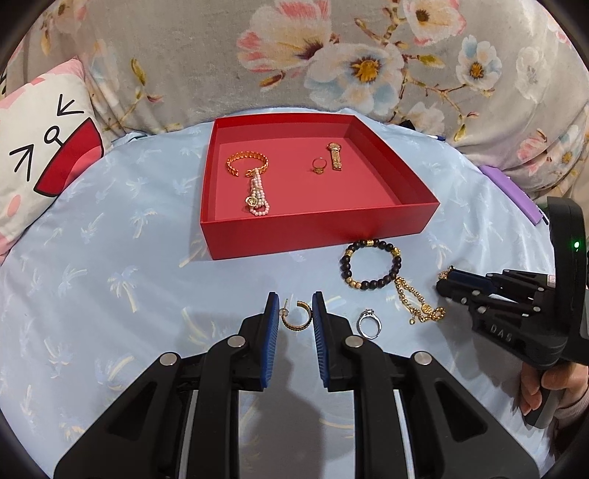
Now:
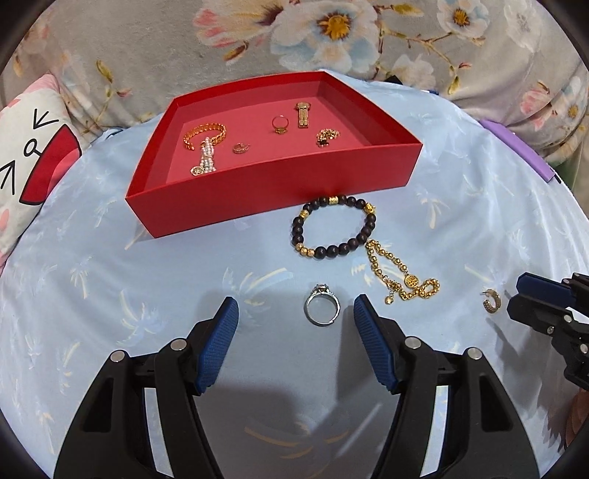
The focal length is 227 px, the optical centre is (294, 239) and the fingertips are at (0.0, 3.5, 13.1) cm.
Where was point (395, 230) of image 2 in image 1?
[413, 269]
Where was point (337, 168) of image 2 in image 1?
[372, 218]
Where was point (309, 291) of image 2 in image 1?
[359, 314]
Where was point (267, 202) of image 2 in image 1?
[317, 241]
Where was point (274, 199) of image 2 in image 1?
[323, 239]
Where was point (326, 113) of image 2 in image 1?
[354, 156]
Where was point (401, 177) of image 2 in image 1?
[418, 227]
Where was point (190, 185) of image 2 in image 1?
[256, 222]
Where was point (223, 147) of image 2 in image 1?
[267, 178]
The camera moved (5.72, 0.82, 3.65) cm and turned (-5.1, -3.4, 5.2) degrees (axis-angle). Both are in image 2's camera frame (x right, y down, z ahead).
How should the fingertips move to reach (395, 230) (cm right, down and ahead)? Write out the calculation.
Match in image 1: (413, 269)
Lens distortion: too large to triangulate
Depth ≈ 16.4 cm
Right of the camera ≈ 7.8 cm
Down from the camera ≈ -0.7 cm
Offset = (right, down, depth) - fingertips = (7.8, -0.7, 16.4) - (0.0, 3.5, 13.1) = (7.8, -4.2, 3.3) cm
Would the fingertips close on that exact spot? no
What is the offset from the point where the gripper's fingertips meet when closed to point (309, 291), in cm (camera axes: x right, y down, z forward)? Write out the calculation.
Match in image 1: (359, 314)
Lens distortion: too large to triangulate
Depth ≈ 13.5 cm
Right of the camera = (x - centre x) * depth / focal length = (309 - 294) * 13.5 / 227 = 0.9 cm
Down from the camera = (y - centre y) * depth / focal length = (291 - 239) * 13.5 / 227 = 3.1 cm
Offset = (right, down, depth) - fingertips = (0.9, 3.1, 13.5) - (0.0, 3.5, 13.1) = (0.9, -0.4, 0.4) cm
Would the fingertips close on that exact spot? yes
